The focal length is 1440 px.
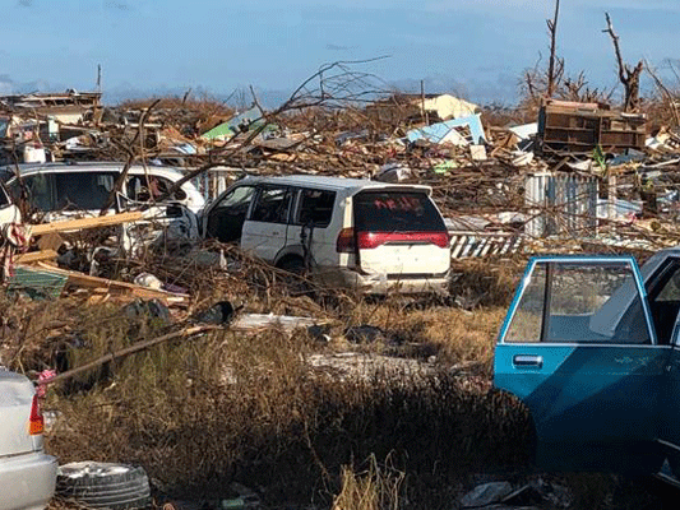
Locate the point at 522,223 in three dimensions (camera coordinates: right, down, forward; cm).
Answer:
(247, -42, 1956)

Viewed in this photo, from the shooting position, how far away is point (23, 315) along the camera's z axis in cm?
1199

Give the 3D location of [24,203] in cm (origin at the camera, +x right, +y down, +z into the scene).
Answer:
(-364, -60, 1647)

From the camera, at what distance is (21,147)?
76.2 ft

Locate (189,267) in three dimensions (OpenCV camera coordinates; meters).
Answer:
(-1.64, 0.13, 15.63)

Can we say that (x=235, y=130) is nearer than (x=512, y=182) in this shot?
No

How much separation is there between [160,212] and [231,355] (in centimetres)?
642

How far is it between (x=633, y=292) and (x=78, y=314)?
20.3ft

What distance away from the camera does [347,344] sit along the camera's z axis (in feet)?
45.0

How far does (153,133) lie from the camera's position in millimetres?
26101

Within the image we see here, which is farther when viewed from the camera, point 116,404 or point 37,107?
point 37,107

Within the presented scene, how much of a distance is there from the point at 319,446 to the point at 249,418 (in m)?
0.61

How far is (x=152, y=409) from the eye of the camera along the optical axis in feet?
32.9

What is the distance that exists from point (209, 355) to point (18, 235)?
3.66 meters

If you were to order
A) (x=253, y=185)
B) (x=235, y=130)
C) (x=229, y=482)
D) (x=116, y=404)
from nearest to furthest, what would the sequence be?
(x=229, y=482)
(x=116, y=404)
(x=253, y=185)
(x=235, y=130)

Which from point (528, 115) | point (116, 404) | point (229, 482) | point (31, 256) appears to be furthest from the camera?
point (528, 115)

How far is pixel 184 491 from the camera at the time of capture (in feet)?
28.0

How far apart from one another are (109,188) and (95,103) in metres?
17.7

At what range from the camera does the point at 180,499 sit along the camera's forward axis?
8.44 metres

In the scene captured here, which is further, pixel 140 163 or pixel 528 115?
pixel 528 115

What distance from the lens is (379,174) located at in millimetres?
22388

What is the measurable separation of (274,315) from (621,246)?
683cm

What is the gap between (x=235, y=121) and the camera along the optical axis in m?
33.2
